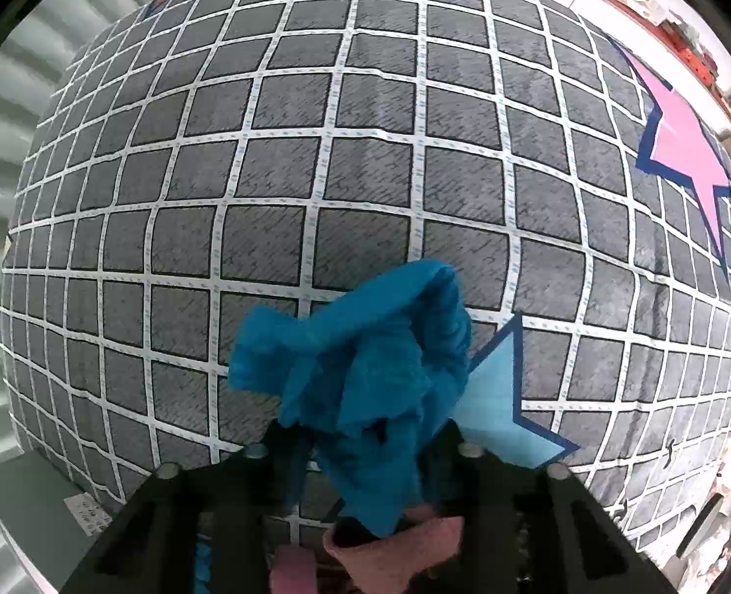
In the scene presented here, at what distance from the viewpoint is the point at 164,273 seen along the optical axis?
0.335ft

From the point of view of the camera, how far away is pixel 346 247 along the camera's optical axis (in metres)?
0.105

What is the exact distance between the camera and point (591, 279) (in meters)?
0.106

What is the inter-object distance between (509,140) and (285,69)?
0.341 ft

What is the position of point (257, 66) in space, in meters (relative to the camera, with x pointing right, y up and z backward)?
(-0.050, 0.111, -0.106)

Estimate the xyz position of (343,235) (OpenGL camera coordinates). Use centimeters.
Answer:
(-0.8, 2.1, -10.5)

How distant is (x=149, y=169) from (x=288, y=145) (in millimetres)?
68

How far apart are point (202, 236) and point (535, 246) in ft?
0.427

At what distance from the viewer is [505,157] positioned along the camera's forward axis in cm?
10.7

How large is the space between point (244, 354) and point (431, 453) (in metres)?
0.064

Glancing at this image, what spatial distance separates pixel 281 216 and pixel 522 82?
13.6cm

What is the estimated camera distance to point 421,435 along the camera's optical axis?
82 mm

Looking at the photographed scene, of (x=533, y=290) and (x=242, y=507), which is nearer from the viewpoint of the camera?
(x=242, y=507)

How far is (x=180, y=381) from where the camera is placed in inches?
3.96

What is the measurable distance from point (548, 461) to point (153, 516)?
0.148 metres

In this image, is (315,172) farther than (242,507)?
Yes

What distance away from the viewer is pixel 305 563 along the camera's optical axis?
9.8 centimetres

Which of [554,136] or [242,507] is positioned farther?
[554,136]

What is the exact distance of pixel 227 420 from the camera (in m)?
0.101

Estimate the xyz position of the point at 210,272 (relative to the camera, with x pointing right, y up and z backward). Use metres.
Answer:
(-0.058, 0.010, -0.103)

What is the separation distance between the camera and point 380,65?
0.353 ft
